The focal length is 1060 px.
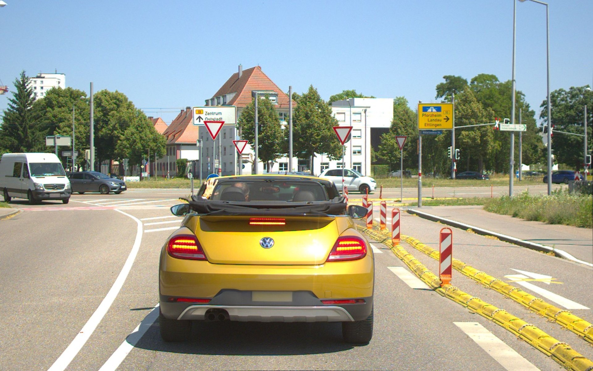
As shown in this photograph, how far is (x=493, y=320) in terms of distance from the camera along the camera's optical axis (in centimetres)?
1067

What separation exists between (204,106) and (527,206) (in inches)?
611

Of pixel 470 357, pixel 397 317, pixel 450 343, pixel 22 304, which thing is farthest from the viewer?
pixel 22 304

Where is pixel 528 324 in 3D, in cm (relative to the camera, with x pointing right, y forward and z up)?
(218, 988, -132)

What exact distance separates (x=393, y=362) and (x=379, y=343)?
33 centimetres

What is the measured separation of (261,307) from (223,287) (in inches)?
12.7

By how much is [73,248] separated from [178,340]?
12.7 meters

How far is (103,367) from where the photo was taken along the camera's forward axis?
8.08 metres

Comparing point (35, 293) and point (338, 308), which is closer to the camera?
point (338, 308)

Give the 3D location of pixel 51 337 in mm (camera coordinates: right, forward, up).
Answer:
(-2235, 9718, -1417)

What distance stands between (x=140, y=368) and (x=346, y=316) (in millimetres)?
1604

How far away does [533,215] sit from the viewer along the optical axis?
31122 millimetres

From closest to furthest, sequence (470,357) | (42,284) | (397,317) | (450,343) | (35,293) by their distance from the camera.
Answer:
(470,357), (450,343), (397,317), (35,293), (42,284)

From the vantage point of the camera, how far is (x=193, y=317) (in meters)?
8.09

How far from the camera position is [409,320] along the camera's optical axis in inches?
420

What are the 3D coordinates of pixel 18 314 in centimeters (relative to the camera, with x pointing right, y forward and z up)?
(-292, 1117, -140)

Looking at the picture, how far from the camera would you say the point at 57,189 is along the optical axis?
2066 inches

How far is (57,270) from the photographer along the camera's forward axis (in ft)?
52.5

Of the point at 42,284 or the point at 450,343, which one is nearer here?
the point at 450,343

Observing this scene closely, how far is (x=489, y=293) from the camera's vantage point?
511 inches

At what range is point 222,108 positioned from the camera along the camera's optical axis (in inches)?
1754

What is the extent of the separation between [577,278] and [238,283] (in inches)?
326

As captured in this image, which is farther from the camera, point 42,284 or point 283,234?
point 42,284
